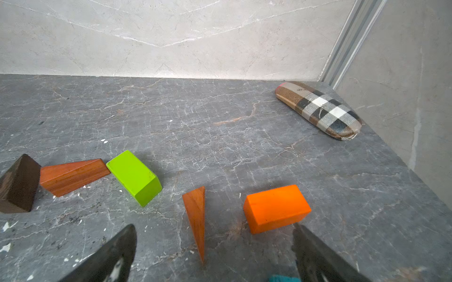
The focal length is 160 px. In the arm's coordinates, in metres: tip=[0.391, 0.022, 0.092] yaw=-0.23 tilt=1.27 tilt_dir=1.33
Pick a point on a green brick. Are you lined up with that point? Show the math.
Green brick: at (135, 176)
Where the gripper would land, going straight down: (215, 263)
Gap right in the picture ≈ -0.092 m
Gap up in the picture ≈ 0.068 m
Picture right, in the arm's axes = (cos(yaw), sin(yaw)) = (cos(-0.23), sin(-0.23)) = (0.974, -0.228)
Picture up, in the arm's axes = (-sin(yaw), cos(yaw)) = (0.228, 0.974)
Move = gap right × picture right + gap up × picture up = -0.092 × (0.974, -0.228) + 0.068 × (0.228, 0.974) = (-0.074, 0.087) m
New position = tip + move = (0.391, 0.022) + (-0.074, 0.087) = (0.317, 0.109) m
Length of the move = √((-0.074)² + 0.087²) = 0.114 m
Lined up (within 0.02 m)? 0.114 ≥ 0.02, so no
